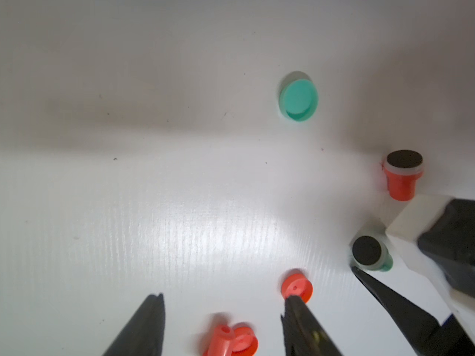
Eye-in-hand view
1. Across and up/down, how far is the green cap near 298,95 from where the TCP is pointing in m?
Right 0.051 m and up 0.053 m.
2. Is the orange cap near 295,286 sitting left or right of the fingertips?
Right.
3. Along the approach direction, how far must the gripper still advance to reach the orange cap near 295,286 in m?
About 0.084 m.
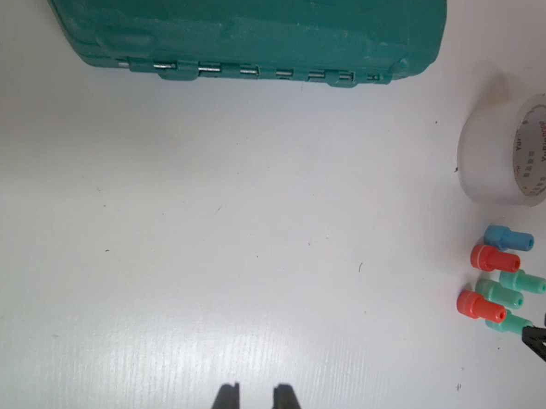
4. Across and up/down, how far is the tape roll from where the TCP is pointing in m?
Right 0.226 m and up 0.017 m.
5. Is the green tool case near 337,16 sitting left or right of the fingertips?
Right.
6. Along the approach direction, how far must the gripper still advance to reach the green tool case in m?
About 0.147 m.
